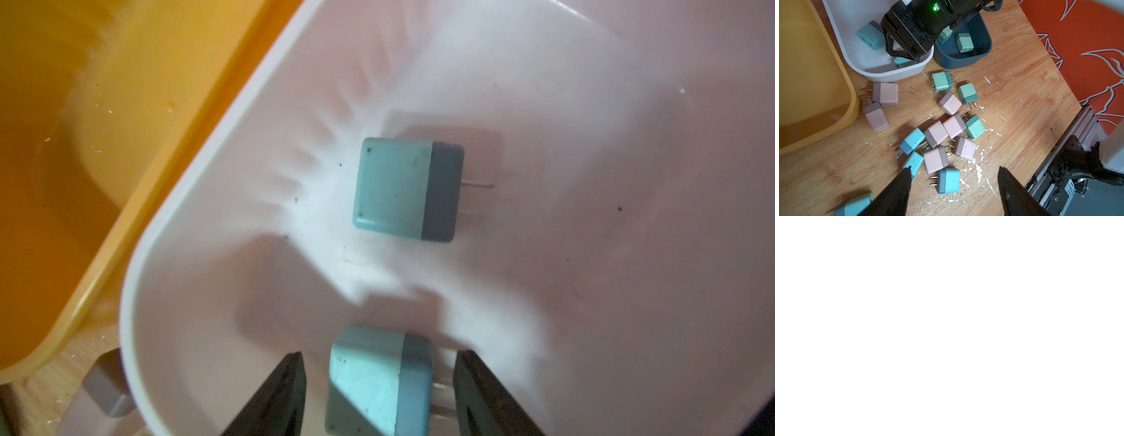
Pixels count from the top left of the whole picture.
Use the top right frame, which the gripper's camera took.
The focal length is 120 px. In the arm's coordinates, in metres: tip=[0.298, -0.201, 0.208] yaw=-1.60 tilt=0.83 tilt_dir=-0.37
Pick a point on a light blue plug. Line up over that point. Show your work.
Light blue plug: at (948, 180)
Spot straight below the gripper: (925, 156)
Error right in the picture ≈ 0.048 m
Error up in the picture ≈ -0.045 m
Picture right, in the arm's axes = (cos(yaw), sin(yaw)) = (cos(-1.60), sin(-1.60)) = (-0.029, -1.000)
Picture up, in the arm's axes = (-sin(yaw), cos(yaw)) = (1.000, -0.029)
Move = error right × picture right + error up × picture up = 0.048 × (-0.029, -1.000) + (-0.045) × (1.000, -0.029) = (-0.046, -0.047) m
Goal = tip + move = (0.298, -0.201) + (-0.046, -0.047) = (0.252, -0.248) m
Length of the move = √((-0.046)² + (-0.047)²) = 0.066 m
Lined up before the move (within 0.02 m)? 0.066 ≥ 0.02, so no
